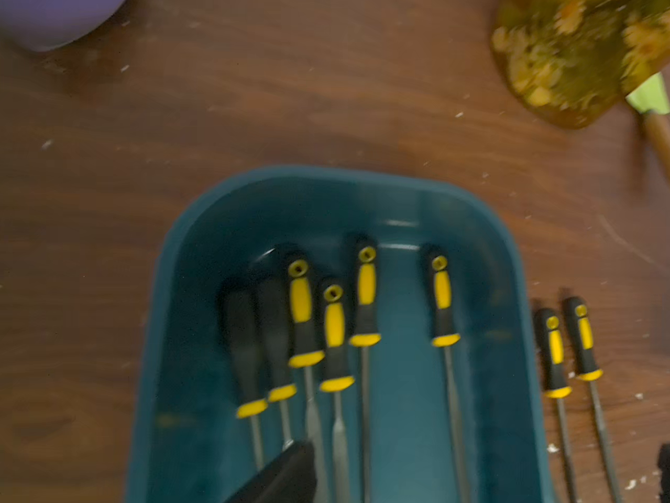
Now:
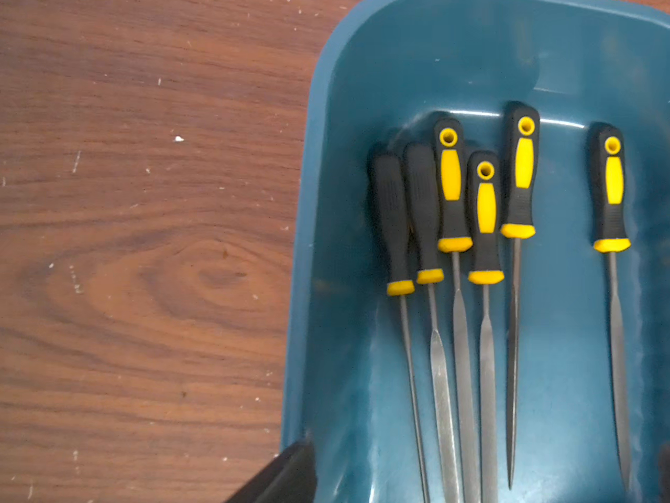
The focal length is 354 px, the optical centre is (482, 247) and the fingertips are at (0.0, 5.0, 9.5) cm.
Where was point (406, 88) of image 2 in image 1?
[257, 231]
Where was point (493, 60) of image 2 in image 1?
[335, 208]
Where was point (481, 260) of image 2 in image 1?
[331, 370]
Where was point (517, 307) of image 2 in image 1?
[367, 405]
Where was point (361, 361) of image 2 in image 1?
[210, 486]
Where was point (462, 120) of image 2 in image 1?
[311, 250]
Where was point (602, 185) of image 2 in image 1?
[433, 294]
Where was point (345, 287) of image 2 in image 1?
[192, 418]
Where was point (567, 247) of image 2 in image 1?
[411, 344]
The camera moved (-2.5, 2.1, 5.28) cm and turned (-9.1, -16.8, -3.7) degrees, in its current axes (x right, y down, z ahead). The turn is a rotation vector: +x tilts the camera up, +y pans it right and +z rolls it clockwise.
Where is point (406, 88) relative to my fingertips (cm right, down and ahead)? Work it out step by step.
Same point in image 1: (257, 231)
Lens distortion: small, but non-square pixels can throw off triangulation
Depth ~ 16.2 cm
Right of the camera ~ -3.5 cm
Down from the camera ~ -6.8 cm
From the fingertips = (right, down, depth) - fingertips = (-3.5, -6.8, 16.2) - (0.0, 5.0, 9.5) = (-3.5, -11.8, 6.7) cm
Between the fingers? no
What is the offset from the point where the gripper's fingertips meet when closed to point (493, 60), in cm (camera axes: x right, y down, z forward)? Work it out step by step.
Same point in image 1: (335, 208)
Lens distortion: small, but non-square pixels can throw off triangulation
Depth ~ 15.6 cm
Right of the camera ~ 0.5 cm
Down from the camera ~ -7.8 cm
From the fingertips = (right, down, depth) - fingertips = (0.5, -7.8, 15.6) - (0.0, 5.0, 9.5) = (0.5, -12.8, 6.1) cm
Between the fingers? no
